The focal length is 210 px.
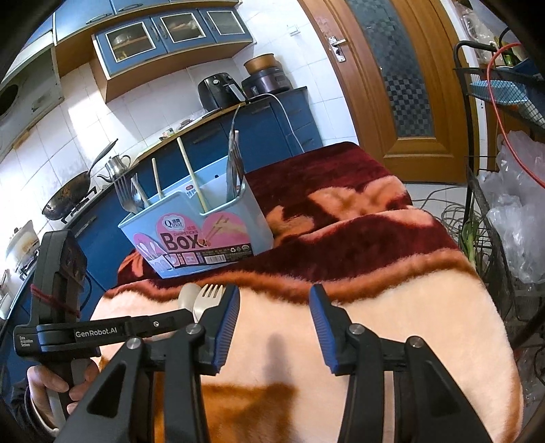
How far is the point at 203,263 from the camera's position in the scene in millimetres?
251

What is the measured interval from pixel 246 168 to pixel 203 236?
0.864 m

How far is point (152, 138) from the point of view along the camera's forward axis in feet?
3.446

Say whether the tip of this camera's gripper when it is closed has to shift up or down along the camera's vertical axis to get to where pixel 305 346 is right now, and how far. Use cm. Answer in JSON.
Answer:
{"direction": "down", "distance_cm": 4.1}

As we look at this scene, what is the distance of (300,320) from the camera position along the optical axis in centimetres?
15.0

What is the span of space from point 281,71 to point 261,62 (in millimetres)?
160

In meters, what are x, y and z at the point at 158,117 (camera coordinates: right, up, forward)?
(-0.740, 0.772, 1.043)

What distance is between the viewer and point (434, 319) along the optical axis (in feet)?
0.332

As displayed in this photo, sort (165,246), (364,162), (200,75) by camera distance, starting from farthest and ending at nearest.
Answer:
1. (200,75)
2. (364,162)
3. (165,246)

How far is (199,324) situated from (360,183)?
0.870ft

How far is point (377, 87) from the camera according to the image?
867mm

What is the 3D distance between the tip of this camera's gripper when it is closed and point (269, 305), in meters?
0.050

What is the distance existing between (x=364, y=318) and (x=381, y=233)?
0.088 meters

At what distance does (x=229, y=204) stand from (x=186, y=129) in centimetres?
72.6

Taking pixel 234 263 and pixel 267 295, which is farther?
pixel 234 263

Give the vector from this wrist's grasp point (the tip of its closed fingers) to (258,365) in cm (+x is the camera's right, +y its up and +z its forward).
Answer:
(-1.2, -5.8, 0.3)

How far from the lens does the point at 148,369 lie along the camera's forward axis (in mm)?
60

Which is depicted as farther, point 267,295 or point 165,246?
point 165,246

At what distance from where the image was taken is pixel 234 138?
0.167 meters

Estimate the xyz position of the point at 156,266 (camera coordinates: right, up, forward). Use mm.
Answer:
(-174, -45, 276)

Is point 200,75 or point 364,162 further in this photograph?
point 200,75

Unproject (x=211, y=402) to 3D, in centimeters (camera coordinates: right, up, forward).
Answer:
(-4.6, -12.5, 11.6)

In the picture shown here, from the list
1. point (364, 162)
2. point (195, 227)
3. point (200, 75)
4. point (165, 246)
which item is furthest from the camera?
point (200, 75)

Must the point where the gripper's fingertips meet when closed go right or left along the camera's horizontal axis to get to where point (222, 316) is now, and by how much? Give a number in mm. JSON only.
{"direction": "left", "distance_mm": 24}

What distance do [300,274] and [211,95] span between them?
1254 mm

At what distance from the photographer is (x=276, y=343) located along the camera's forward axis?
0.143m

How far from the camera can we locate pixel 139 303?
25.5cm
